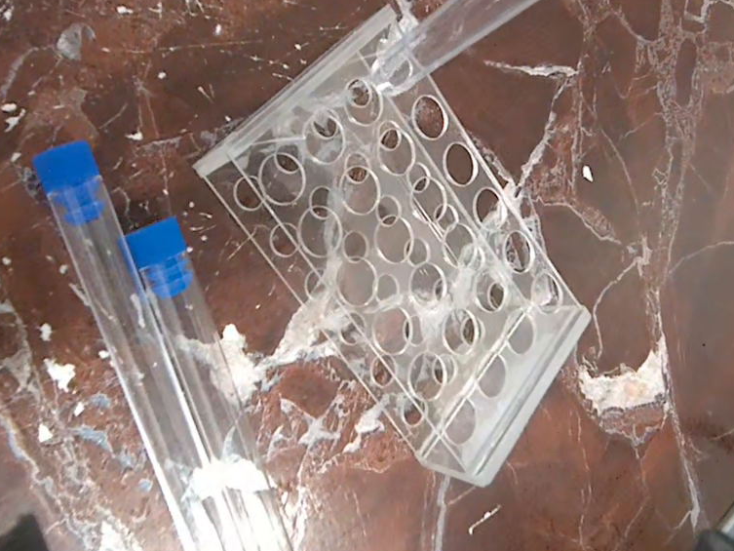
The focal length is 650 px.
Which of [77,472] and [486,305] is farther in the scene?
[486,305]

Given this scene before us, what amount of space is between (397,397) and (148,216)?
0.355 ft

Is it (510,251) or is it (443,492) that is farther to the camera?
(510,251)

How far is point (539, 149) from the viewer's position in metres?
0.292

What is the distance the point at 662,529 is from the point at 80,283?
0.277 metres

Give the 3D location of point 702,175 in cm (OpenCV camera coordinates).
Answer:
(18.2, -5.3, 35.5)

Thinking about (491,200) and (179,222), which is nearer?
(179,222)

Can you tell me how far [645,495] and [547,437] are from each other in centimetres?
6.8

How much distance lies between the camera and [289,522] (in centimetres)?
22.6

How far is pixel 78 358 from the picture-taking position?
19.3 cm

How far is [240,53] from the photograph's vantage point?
8.67 inches

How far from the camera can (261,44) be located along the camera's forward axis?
0.736 ft

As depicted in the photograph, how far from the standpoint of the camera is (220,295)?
0.215 meters

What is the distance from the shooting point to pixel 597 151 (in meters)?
0.312

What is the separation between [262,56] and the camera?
0.224 meters

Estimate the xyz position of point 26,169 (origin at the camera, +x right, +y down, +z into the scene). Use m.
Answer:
(-0.099, -0.029, 0.187)

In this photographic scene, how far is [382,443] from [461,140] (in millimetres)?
115

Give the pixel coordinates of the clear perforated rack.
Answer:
(390, 262)
